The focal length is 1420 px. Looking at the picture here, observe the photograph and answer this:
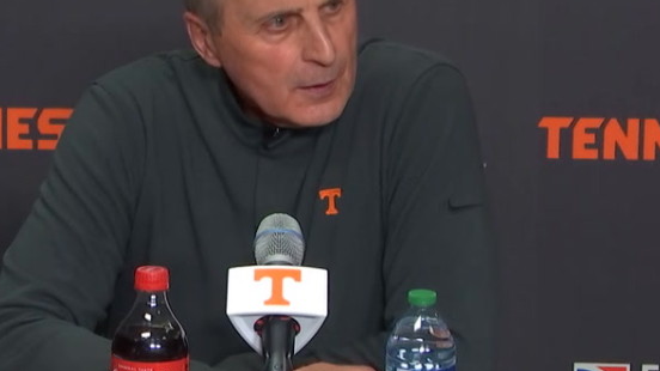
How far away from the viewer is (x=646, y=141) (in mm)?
2793

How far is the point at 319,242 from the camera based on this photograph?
1.99 meters

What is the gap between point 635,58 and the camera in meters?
2.77

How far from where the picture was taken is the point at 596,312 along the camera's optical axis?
2.86 meters

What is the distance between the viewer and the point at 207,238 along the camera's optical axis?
1.99m

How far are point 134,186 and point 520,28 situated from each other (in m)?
1.05

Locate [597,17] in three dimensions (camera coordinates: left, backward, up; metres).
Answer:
(-0.51, -2.76, 0.32)

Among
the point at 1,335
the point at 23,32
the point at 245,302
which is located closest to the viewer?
the point at 245,302

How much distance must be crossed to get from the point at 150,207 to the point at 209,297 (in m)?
0.15

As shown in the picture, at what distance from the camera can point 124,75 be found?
205cm

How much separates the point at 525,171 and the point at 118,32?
840 mm

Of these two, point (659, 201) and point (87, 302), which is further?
point (659, 201)

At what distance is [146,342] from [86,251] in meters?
0.57

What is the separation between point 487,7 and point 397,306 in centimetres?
103

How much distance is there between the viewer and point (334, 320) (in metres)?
2.01

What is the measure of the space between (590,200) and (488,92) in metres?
0.29

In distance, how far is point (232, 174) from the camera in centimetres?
199

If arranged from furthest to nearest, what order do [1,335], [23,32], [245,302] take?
[23,32] > [1,335] > [245,302]

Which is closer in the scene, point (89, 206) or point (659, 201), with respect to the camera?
point (89, 206)

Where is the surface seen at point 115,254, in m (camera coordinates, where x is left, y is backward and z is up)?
(0.30, -1.96, -0.10)

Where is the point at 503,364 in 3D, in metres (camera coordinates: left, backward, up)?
(-0.35, -2.88, -0.36)

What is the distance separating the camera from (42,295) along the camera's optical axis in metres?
1.82

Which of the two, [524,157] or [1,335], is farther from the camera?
[524,157]
